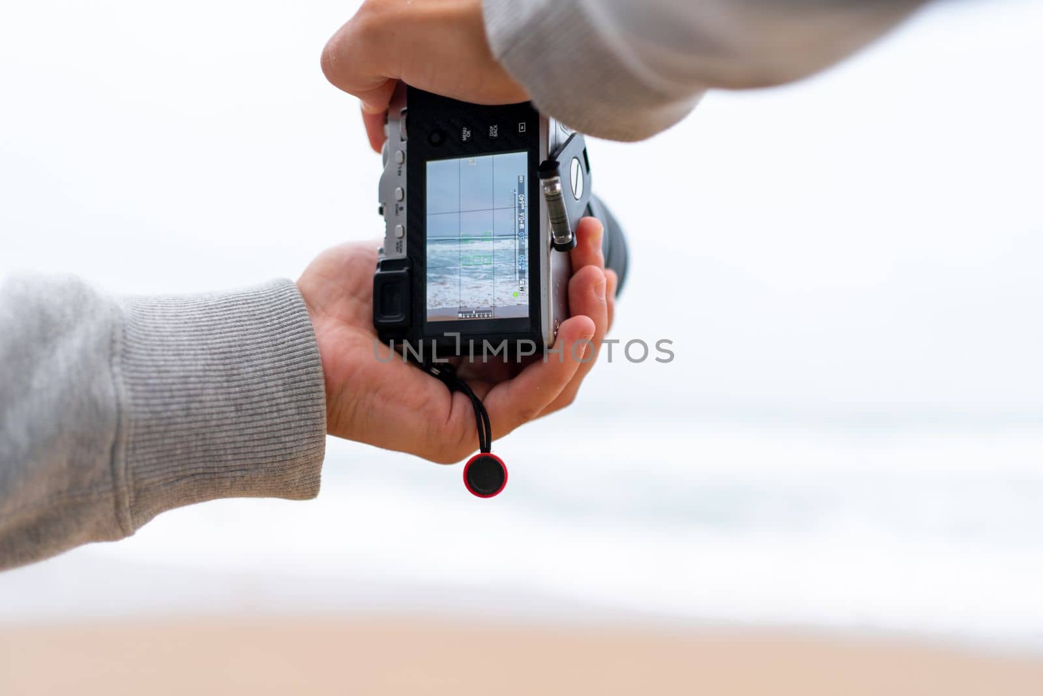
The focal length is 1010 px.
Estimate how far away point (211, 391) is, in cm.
38.8
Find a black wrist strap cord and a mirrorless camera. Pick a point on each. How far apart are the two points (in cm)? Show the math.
Black wrist strap cord: pixel (483, 461), depth: about 42.8 cm
Mirrorless camera: pixel (480, 226), depth: about 43.6 cm
Offset across the image: about 10.0 cm
Depth offset = 43.6 - 42.8 = 0.8 cm
Straight-line distance = sqrt(offset across the image^2 + depth offset^2) = sqrt(10.0^2 + 0.8^2) = 10.0 cm
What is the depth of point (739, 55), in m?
0.290
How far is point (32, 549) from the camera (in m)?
0.348
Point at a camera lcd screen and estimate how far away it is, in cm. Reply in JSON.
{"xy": [477, 238], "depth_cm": 43.7}
